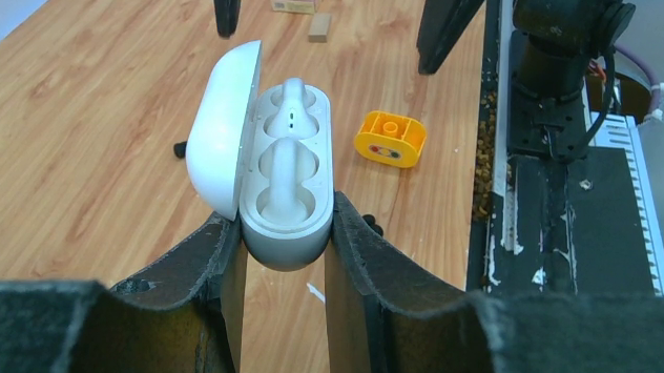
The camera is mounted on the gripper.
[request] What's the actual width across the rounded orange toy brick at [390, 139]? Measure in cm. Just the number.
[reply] 6.5
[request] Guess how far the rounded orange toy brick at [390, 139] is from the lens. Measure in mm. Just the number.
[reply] 419
